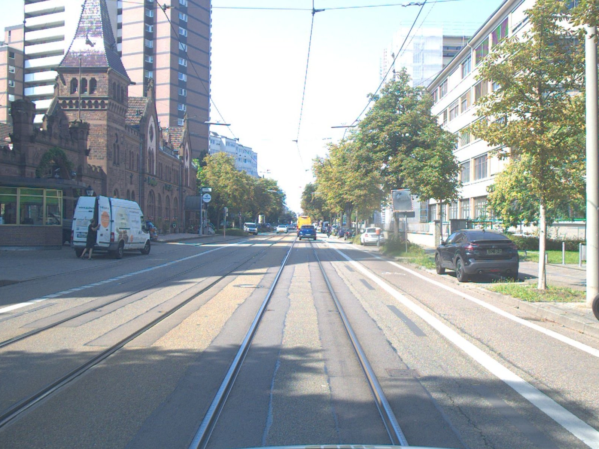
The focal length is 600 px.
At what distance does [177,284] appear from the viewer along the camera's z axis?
15.9 metres

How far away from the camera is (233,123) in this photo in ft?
132

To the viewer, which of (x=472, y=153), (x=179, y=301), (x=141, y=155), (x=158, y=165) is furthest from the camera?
(x=472, y=153)

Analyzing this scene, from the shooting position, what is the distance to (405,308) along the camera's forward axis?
1178 cm

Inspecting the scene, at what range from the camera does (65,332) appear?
8.74 m

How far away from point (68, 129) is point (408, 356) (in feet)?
140

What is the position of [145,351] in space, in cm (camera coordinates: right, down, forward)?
(-188, 148, 746)

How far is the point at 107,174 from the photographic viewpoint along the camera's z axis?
44811 mm

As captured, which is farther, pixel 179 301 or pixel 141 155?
pixel 141 155

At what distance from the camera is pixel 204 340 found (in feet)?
26.9

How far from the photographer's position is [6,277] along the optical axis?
17952mm

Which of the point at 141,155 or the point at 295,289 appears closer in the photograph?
the point at 295,289

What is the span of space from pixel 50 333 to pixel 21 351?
136cm

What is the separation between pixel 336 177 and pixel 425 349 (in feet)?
186

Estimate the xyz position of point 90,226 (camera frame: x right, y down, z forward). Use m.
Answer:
(-8.87, 0.09, 26.00)

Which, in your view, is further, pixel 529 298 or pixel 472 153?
pixel 472 153

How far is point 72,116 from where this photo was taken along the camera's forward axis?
45119 mm

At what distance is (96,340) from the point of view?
26.9ft

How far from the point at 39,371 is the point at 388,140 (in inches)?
1199

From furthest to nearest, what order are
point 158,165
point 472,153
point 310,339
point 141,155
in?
point 472,153
point 158,165
point 141,155
point 310,339

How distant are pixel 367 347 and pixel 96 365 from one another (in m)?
3.30

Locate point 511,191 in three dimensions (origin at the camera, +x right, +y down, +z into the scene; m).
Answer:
(11.82, -1.78, 33.31)

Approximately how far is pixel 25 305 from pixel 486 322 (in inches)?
338
